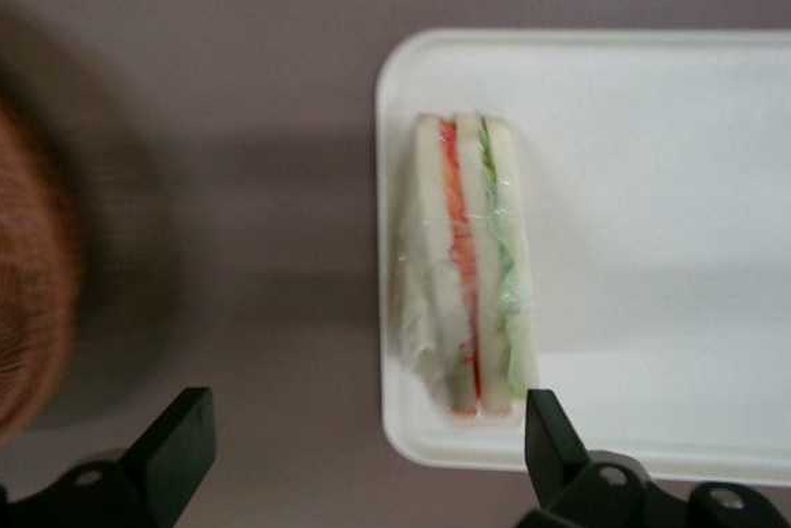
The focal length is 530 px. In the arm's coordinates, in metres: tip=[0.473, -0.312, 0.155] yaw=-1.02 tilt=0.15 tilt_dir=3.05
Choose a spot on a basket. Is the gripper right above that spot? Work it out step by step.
Basket: at (11, 288)
Spot straight below the gripper: (406, 273)
Offset right in the picture ~ -0.247 m
Offset up in the picture ~ -0.029 m
Picture right, in the arm's axes = (cos(yaw), sin(yaw)) = (cos(-1.02), sin(-1.02)) = (0.523, -0.852)
Picture up, in the arm's axes = (-sin(yaw), cos(yaw)) = (0.852, 0.523)
Move = offset right * picture right + offset up * picture up = -0.247 * (0.523, -0.852) + (-0.029) * (0.852, 0.523) = (-0.154, 0.195) m
Target = tip + move = (0.473, -0.312) + (-0.154, 0.195) = (0.319, -0.117) m
Distance to move = sqrt((-0.154)**2 + 0.195**2) = 0.248 m
Lined up (within 0.02 m)? 0.248 >= 0.02, so no
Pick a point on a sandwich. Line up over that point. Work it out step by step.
Sandwich: at (469, 262)
Spot straight below the gripper: (406, 273)
Offset right in the picture ~ 0.030 m
Offset up in the picture ~ 0.011 m
Picture right, in the arm's axes = (cos(yaw), sin(yaw)) = (cos(-1.02), sin(-1.02)) = (0.523, -0.852)
Picture up, in the arm's axes = (-sin(yaw), cos(yaw)) = (0.852, 0.523)
Move = offset right * picture right + offset up * picture up = 0.030 * (0.523, -0.852) + 0.011 * (0.852, 0.523) = (0.025, -0.020) m
Target = tip + move = (0.473, -0.312) + (0.025, -0.020) = (0.498, -0.332) m
Distance to move = sqrt(0.025**2 + (-0.020)**2) = 0.032 m
Lined up before the move (within 0.02 m)? 0.032 >= 0.02, so no
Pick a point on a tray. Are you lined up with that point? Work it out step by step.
Tray: at (684, 232)
Spot straight below the gripper: (406, 273)
Offset right in the picture ~ 0.150 m
Offset up in the picture ~ 0.008 m
Picture right, in the arm's axes = (cos(yaw), sin(yaw)) = (cos(-1.02), sin(-1.02)) = (0.523, -0.852)
Picture up, in the arm's axes = (-sin(yaw), cos(yaw)) = (0.852, 0.523)
Move = offset right * picture right + offset up * picture up = 0.150 * (0.523, -0.852) + 0.008 * (0.852, 0.523) = (0.085, -0.124) m
Target = tip + move = (0.473, -0.312) + (0.085, -0.124) = (0.558, -0.436) m
Distance to move = sqrt(0.085**2 + (-0.124)**2) = 0.150 m
Lined up (within 0.02 m)? 0.150 >= 0.02, so no
